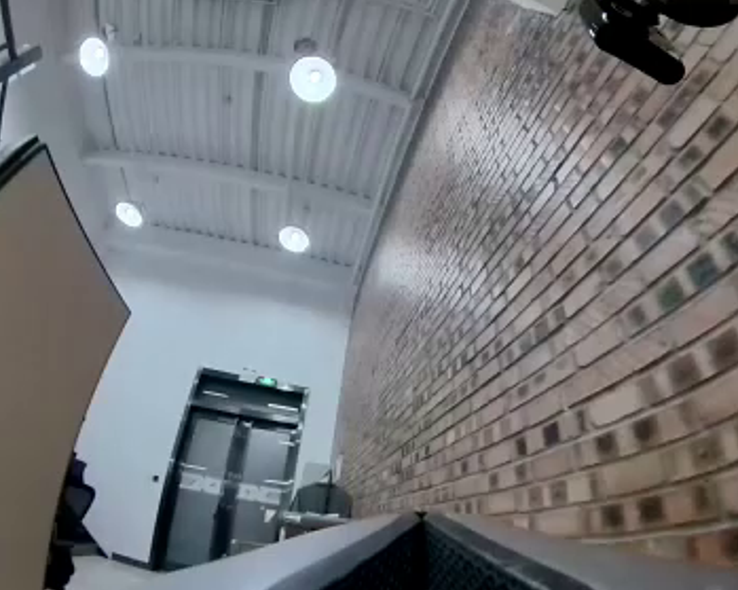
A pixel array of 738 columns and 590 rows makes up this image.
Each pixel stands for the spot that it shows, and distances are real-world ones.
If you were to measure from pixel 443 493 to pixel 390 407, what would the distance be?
120.9 cm

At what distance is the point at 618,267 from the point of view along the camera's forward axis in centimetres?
58.0

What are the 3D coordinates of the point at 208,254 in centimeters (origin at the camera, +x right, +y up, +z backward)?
(-323.3, 88.4, -634.2)

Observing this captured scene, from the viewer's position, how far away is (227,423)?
15.090ft

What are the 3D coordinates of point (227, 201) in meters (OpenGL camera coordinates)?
(-2.591, 1.755, -5.810)

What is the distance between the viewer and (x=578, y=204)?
2.558 ft

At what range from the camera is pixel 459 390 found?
120.2cm

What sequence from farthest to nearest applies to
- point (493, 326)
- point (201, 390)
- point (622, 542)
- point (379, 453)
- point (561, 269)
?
point (201, 390), point (379, 453), point (493, 326), point (561, 269), point (622, 542)

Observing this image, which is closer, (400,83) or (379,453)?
(379,453)

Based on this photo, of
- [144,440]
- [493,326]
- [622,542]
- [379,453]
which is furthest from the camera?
[144,440]

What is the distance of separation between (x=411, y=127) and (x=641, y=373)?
176.99 inches

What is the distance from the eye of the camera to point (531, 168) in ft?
3.605

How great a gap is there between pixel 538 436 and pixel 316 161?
5240 mm

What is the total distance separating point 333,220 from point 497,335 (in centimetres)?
511.6

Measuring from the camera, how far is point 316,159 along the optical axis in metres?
5.083

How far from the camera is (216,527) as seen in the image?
141.85 inches

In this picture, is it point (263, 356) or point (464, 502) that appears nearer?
point (464, 502)

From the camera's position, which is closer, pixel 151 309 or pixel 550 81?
pixel 550 81

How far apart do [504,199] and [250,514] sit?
4.933m

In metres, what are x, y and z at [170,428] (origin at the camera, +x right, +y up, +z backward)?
(-3.071, -1.863, -4.226)

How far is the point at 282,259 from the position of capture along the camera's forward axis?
22.192 ft

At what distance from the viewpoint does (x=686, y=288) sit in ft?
1.289

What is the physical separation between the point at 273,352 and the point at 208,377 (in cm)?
117.3
